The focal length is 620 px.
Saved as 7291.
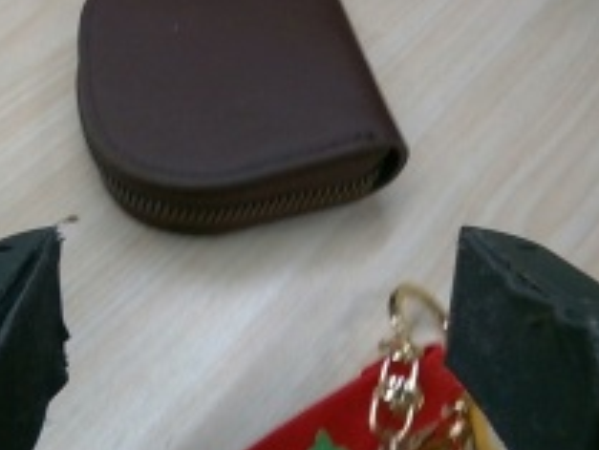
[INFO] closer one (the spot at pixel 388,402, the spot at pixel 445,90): The spot at pixel 388,402.
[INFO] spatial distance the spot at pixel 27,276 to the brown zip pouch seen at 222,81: 0.12 m.
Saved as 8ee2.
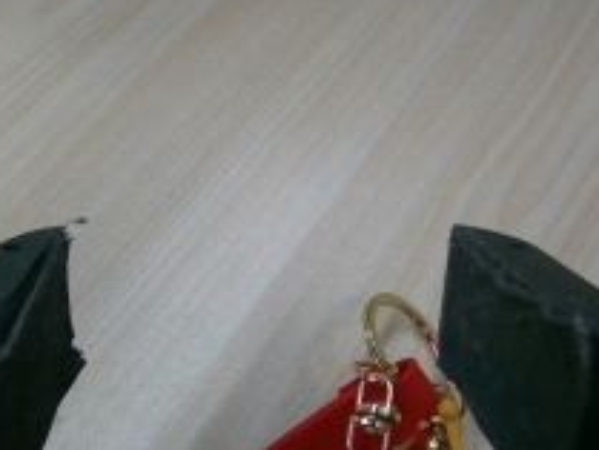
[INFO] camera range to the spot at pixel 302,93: 0.20 m.
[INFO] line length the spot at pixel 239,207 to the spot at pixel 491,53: 0.10 m.
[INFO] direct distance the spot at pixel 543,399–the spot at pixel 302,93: 0.14 m.
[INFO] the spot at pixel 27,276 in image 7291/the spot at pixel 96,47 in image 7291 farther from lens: The spot at pixel 96,47 in image 7291.
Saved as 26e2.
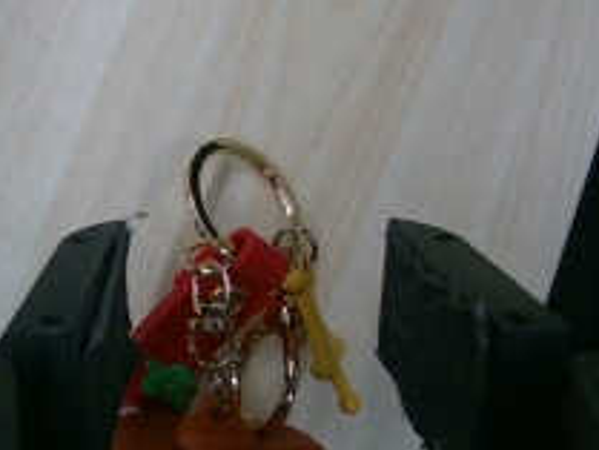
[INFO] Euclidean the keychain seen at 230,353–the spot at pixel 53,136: 0.06 m.
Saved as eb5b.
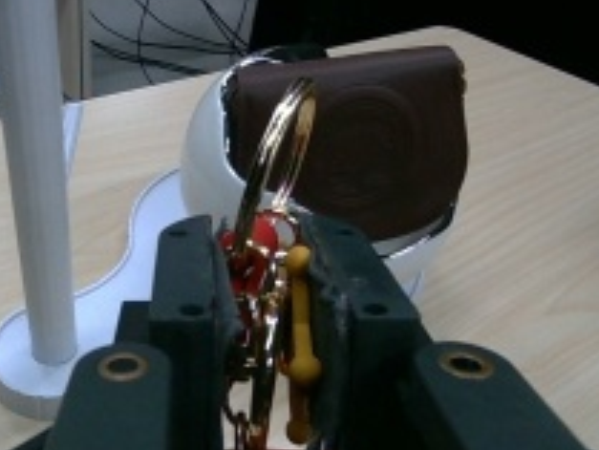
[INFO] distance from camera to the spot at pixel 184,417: 0.08 m.
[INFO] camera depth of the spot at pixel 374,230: 0.30 m.
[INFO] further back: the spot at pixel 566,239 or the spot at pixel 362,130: The spot at pixel 566,239.
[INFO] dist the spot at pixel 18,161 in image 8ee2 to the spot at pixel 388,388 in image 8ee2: 0.13 m.
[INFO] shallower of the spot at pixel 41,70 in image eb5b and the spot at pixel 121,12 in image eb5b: The spot at pixel 41,70 in image eb5b.
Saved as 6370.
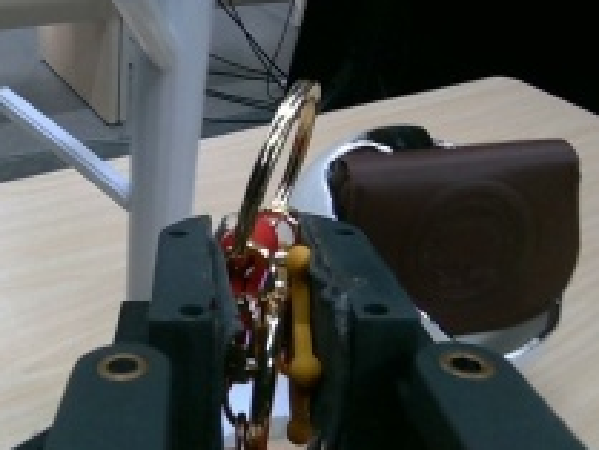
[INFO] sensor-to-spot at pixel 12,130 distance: 1.72 m.
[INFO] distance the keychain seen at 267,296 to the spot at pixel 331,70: 1.59 m.
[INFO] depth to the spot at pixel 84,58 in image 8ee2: 0.21 m.
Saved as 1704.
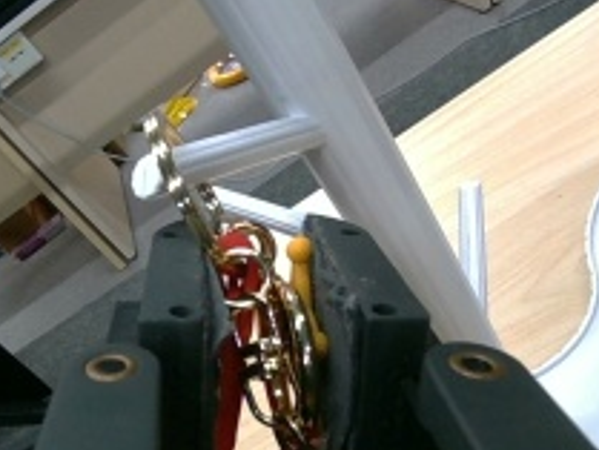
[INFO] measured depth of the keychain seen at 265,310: 0.10 m.
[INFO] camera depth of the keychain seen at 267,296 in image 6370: 0.10 m.
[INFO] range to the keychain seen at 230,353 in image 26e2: 0.11 m.
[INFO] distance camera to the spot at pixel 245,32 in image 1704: 0.12 m.
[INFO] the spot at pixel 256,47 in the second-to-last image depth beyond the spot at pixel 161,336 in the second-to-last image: 2.21 m.
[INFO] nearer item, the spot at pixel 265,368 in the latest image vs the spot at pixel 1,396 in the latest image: The spot at pixel 265,368 in the latest image.
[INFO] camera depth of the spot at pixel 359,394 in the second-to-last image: 0.08 m.
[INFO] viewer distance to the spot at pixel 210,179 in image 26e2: 0.13 m.
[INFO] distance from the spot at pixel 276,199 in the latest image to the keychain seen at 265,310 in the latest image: 1.54 m.
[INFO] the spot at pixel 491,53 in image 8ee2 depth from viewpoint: 0.21 m.
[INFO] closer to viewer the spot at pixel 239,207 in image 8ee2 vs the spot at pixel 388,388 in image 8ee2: The spot at pixel 388,388 in image 8ee2.
